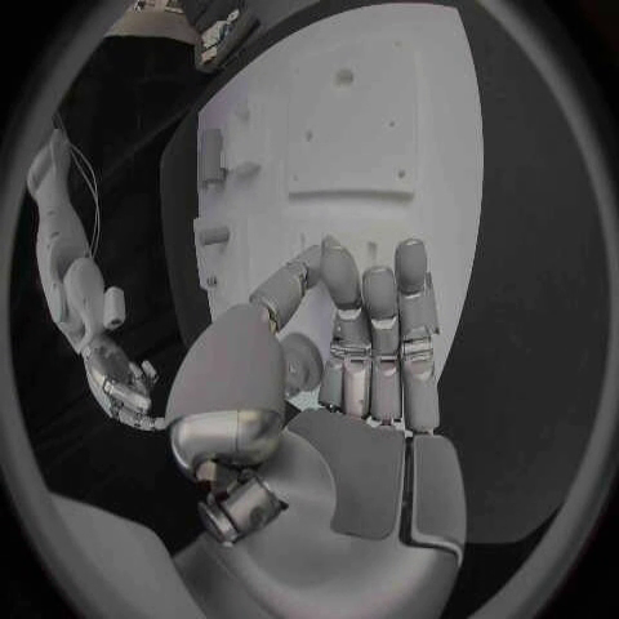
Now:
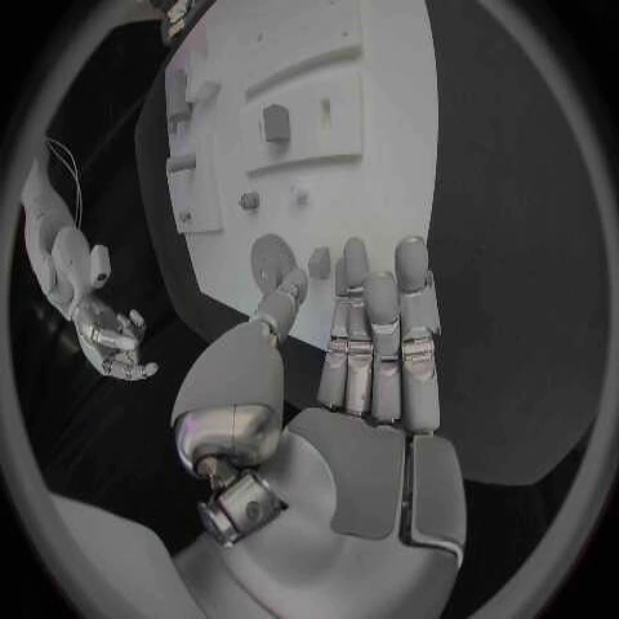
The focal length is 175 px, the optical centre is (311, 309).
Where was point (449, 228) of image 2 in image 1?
[461, 360]
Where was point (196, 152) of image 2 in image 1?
[229, 227]
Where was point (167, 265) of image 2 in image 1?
[181, 303]
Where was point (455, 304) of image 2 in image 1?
[458, 413]
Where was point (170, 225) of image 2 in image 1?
[192, 274]
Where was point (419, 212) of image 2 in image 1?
[439, 347]
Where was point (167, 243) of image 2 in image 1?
[184, 285]
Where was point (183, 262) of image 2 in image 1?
[200, 311]
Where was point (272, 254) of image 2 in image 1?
[304, 356]
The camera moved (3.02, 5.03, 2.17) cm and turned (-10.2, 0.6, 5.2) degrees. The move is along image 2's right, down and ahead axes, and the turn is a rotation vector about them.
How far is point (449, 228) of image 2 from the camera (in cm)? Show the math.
Match in image 1: (461, 360)
Lens distortion: too large to triangulate
Estimated depth ~ 9.9 cm
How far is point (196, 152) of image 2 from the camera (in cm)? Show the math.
Match in image 1: (229, 227)
Lens distortion: too large to triangulate
Estimated depth ~ 15.5 cm
